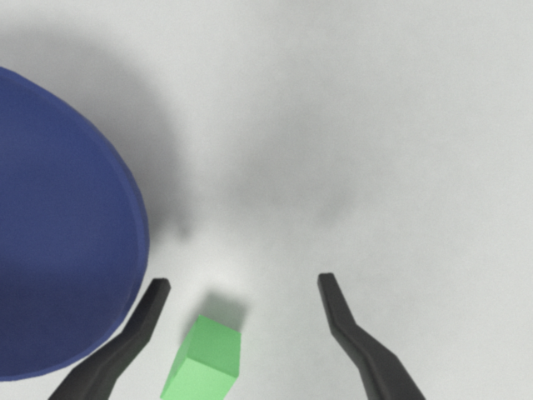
left/right shift for the block ... Left by 2.3 centimetres.
left/right shift for the bowl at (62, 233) ... Left by 10.9 centimetres.
left/right shift for the point at (164, 108) ... Left by 4.5 centimetres.
left/right shift for the point at (71, 168) ... Left by 9.8 centimetres.
left/right shift for the point at (337, 32) ... Right by 5.5 centimetres.
